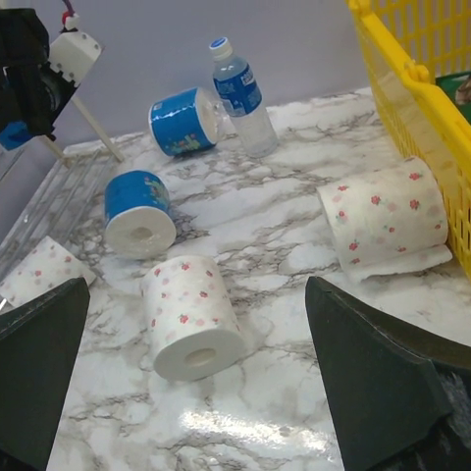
**With only the camera's flash lighting them and equally reflective surfaces, which should I tell someone will look dimmer, the white red-dotted paper towel roll near (x=387, y=218) or the blue paper towel roll near (x=140, y=230)?**
The blue paper towel roll.

**In a depth visualization where nearer surfaces are drawn brighter, which would appear darker, the white red-dotted paper towel roll near (x=387, y=218) or the blue paper towel roll near (x=140, y=230)?**
The blue paper towel roll.

**Pulling the blue paper towel roll near (x=140, y=230) to centre it in the picture: is the trailing edge its left or right side?**
Left.

**Suppose the image is mirrored across its vertical midline. Is the blue paper towel roll near (x=140, y=230) then left or right of centre?**
Right.

